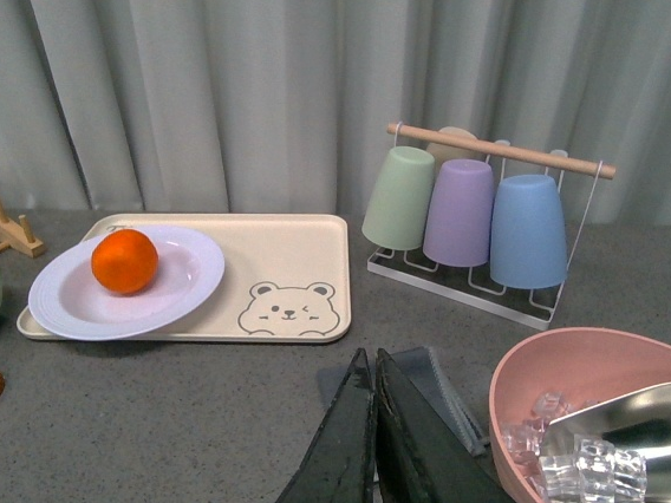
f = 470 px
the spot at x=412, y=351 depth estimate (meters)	0.48
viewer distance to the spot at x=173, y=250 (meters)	0.64
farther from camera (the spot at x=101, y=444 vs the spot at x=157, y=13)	spot at x=157, y=13
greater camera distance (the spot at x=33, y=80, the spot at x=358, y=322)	spot at x=33, y=80
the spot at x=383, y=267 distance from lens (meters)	0.62
